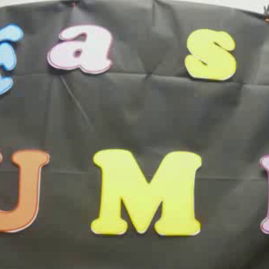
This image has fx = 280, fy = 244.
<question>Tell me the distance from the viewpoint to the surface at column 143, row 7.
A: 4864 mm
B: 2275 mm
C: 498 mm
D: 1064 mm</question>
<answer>D</answer>
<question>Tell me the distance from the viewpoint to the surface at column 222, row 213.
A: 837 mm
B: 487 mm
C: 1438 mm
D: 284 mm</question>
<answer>A</answer>
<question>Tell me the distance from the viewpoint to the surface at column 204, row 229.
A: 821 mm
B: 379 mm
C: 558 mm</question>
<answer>A</answer>
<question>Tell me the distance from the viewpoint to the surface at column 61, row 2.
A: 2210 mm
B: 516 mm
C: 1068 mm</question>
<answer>C</answer>
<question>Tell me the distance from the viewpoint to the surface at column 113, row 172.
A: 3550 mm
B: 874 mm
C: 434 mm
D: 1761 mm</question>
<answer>B</answer>
